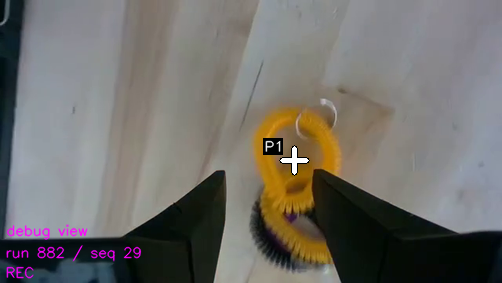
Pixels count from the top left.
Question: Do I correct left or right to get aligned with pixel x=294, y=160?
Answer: Right

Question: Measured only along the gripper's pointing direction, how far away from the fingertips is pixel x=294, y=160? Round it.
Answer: 4 centimeters

